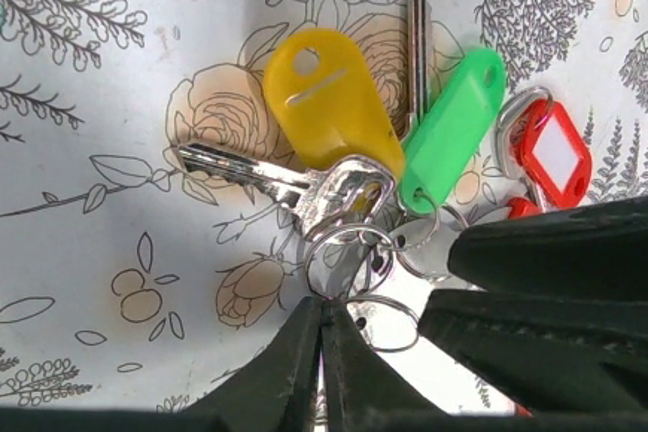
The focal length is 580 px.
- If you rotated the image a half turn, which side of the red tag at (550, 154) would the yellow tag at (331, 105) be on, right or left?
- right
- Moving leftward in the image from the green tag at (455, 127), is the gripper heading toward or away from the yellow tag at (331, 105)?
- toward
